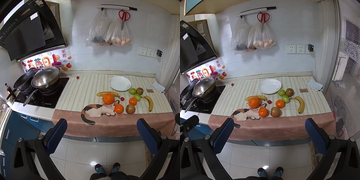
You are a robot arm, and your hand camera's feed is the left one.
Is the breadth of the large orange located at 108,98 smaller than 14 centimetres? Yes
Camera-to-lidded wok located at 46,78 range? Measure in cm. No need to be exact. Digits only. 60
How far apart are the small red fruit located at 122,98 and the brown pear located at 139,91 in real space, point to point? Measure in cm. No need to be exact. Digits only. 17
